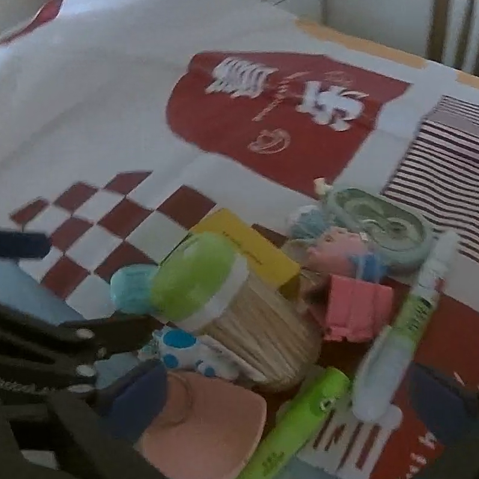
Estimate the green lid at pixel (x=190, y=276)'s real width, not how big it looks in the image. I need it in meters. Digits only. 0.045
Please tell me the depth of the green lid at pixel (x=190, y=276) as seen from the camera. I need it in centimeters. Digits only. 18.9
